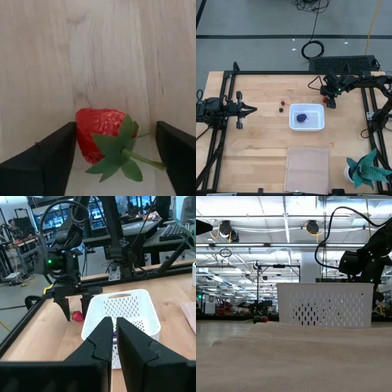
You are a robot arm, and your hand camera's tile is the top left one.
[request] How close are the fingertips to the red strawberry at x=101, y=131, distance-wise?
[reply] 2.6 centimeters
